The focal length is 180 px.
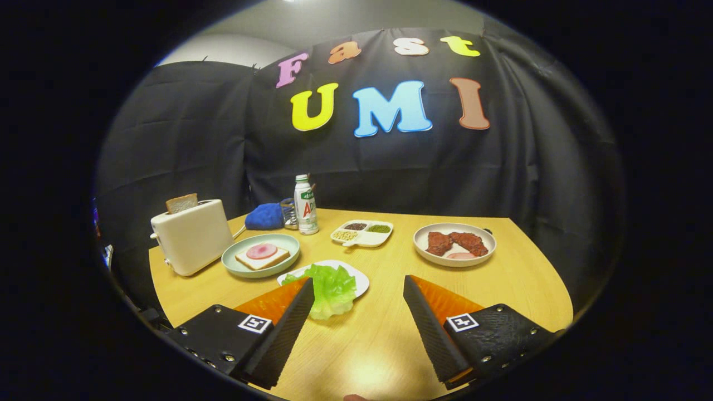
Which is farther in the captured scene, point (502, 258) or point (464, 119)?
point (464, 119)

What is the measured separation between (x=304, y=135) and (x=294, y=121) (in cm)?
12.4

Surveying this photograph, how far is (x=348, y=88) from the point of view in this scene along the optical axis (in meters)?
0.62

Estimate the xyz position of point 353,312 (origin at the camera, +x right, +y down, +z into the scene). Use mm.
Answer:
(-11, 165, 210)

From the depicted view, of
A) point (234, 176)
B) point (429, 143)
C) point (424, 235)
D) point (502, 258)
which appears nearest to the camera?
point (502, 258)

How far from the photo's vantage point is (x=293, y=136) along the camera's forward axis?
79.9cm

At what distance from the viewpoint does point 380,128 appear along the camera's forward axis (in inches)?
25.42

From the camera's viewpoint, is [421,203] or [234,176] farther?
[234,176]

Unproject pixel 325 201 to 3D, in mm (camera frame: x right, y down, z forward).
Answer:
(-166, -33, 819)

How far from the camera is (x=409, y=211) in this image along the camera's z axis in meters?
0.70

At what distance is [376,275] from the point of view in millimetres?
301

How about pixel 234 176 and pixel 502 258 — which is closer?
pixel 502 258

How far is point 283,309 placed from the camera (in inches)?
3.20

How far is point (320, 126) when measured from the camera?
0.73 metres

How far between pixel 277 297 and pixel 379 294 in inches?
7.62

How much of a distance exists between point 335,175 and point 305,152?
0.21m

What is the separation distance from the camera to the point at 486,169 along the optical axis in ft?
1.80

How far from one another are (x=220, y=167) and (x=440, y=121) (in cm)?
116.9

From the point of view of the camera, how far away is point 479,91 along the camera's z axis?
41.3 cm

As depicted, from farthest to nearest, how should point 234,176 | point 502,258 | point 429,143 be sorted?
point 234,176 > point 429,143 > point 502,258

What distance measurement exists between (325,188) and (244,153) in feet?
2.25

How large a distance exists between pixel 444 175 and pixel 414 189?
13.1 centimetres

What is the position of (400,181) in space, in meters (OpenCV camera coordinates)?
(0.145, -0.113, 0.678)
